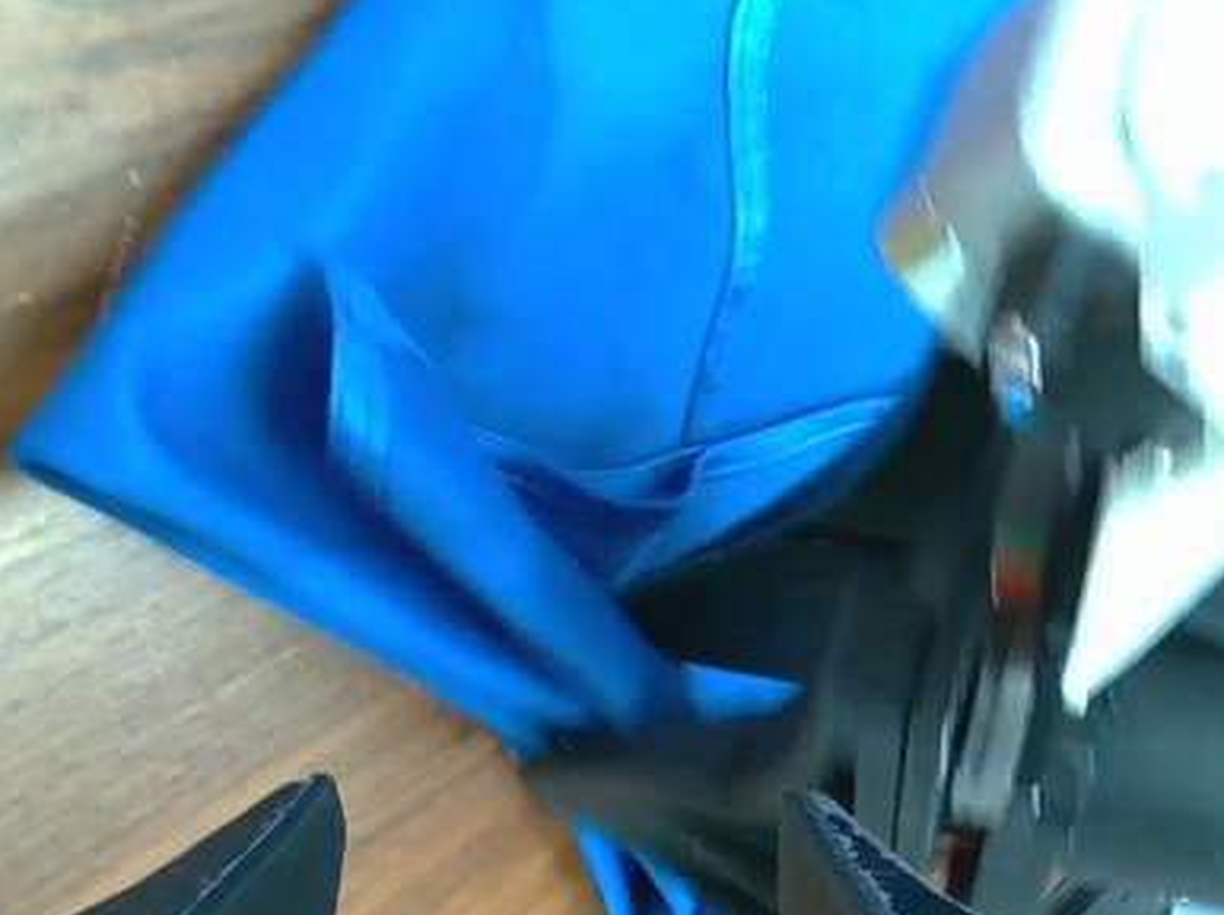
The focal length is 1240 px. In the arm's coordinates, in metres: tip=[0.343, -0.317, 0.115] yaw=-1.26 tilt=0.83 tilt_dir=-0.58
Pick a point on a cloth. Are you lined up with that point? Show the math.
Cloth: at (529, 297)
Where the gripper would land, going straight down: (205, 589)
Offset right in the image ~ 0.070 m
Offset up in the image ~ 0.046 m
Image right, in the arm's axes = (cos(yaw), sin(yaw)) = (cos(-1.26), sin(-1.26)) = (0.306, -0.952)
Image up, in the arm's axes = (-sin(yaw), cos(yaw)) = (0.952, 0.306)
Move = offset right * image right + offset up * image up = 0.070 * (0.306, -0.952) + 0.046 * (0.952, 0.306) = (0.065, -0.053) m
New position = tip + move = (0.343, -0.317) + (0.065, -0.053) = (0.408, -0.370) m
Distance to move = sqrt(0.065**2 + (-0.053)**2) = 0.084 m
Lined up (within 0.02 m)? 0.084 >= 0.02, so no
